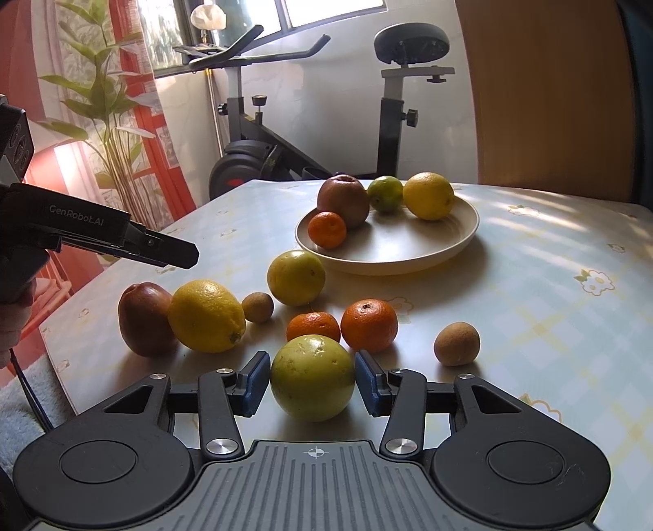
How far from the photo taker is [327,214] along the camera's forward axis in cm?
30.7

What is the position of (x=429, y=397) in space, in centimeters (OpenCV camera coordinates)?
(3.7, 3.5, 8.7)

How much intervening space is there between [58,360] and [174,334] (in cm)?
21.1

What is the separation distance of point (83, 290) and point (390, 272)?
0.492 meters

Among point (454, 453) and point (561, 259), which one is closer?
point (454, 453)

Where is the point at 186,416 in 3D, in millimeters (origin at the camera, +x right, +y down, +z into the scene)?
(-78, 80, 165)

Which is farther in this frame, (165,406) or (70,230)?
(70,230)

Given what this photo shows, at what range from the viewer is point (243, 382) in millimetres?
101

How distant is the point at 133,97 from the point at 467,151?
44.23 inches

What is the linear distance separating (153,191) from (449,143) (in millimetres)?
1011

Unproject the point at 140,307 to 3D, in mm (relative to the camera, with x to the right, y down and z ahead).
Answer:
(-139, 17, 216)

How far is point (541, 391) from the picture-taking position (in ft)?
0.446

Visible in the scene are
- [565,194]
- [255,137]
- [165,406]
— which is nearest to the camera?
[165,406]

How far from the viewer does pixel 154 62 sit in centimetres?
107.1

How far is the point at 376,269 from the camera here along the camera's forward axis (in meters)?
0.242

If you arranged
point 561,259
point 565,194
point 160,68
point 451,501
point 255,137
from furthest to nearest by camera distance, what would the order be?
point 160,68 > point 255,137 > point 565,194 > point 561,259 > point 451,501

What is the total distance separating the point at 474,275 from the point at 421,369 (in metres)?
0.111

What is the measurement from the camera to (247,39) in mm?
583

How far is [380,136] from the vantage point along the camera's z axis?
30.96 inches

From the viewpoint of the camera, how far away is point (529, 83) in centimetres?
30.4

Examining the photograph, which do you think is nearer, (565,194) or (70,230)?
(70,230)

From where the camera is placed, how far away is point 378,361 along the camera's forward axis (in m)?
0.193

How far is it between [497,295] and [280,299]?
176 millimetres
